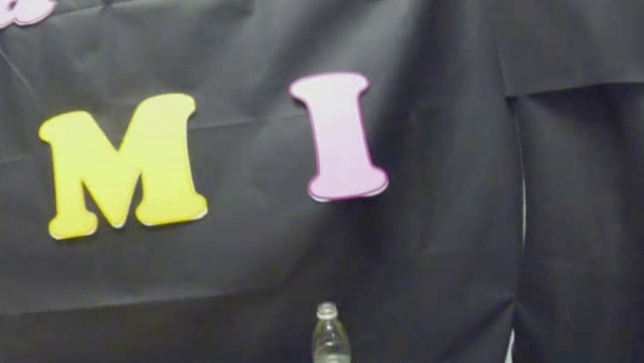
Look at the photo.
**Which one is more distant from the lens: the spot at pixel [520, 327] or the spot at pixel [119, 307]? Return JSON.**
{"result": "spot at pixel [520, 327]"}

**If you measured from the camera, would the spot at pixel [497, 46] or the spot at pixel [188, 250] be closer? Return JSON.**
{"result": "spot at pixel [188, 250]"}

**More than 500 mm between the camera and the spot at pixel [470, 107]? Return JSON.**
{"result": true}

**Quick one: depth of the spot at pixel [74, 46], in millimeters? Return JSON.**
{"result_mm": 749}

**How far is the spot at pixel [294, 76] from me, looking through this camera, in millimeters? Return JSON.**
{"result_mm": 862}

